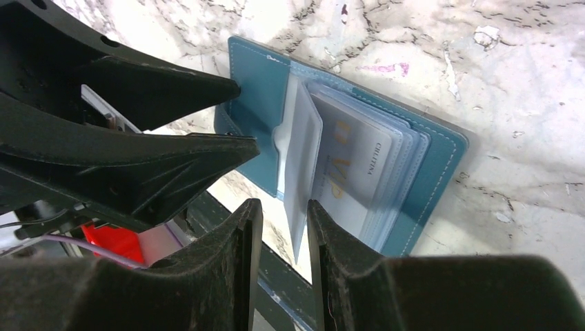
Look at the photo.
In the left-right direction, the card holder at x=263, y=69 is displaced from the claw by 1.4 cm to the left.
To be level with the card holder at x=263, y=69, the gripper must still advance 8.4 cm.
